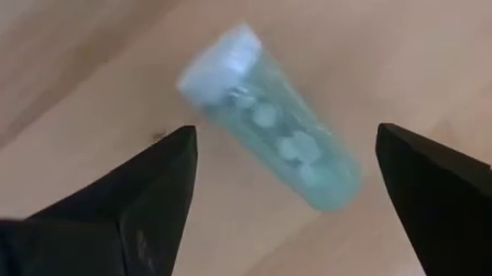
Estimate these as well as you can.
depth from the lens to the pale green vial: 12 cm.
